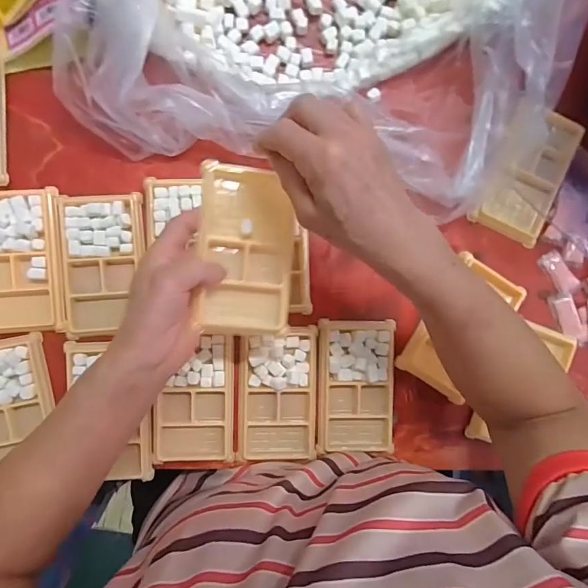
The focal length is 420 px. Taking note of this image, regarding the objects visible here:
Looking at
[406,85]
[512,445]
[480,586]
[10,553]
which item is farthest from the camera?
[406,85]

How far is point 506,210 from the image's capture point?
18.44 inches

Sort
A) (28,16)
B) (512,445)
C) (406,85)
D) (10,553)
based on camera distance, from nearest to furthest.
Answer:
1. (10,553)
2. (512,445)
3. (28,16)
4. (406,85)

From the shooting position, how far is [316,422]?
42.7 cm

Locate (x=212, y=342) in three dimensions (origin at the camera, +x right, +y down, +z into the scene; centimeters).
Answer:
(-8.2, 4.9, 40.9)

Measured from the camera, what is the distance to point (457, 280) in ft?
0.989

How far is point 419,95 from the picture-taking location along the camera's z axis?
0.454 meters

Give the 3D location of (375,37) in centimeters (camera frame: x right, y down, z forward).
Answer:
(8.2, -26.0, 44.8)

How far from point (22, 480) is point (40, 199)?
0.256 m

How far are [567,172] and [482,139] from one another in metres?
0.130

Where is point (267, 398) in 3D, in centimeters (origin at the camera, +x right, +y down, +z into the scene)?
(-2.7, 10.7, 41.8)

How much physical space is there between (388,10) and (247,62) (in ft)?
0.511

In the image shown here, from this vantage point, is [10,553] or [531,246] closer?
[10,553]

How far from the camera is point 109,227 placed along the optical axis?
399 mm

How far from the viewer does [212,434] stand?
402mm

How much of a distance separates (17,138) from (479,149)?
44.5 centimetres

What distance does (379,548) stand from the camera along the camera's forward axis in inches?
9.36

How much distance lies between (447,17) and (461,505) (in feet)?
1.457

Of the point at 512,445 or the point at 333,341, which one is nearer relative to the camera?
the point at 512,445

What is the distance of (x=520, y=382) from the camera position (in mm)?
318

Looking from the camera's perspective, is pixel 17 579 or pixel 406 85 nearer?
pixel 17 579

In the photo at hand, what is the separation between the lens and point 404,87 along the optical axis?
0.453 metres

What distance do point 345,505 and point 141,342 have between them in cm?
17.6
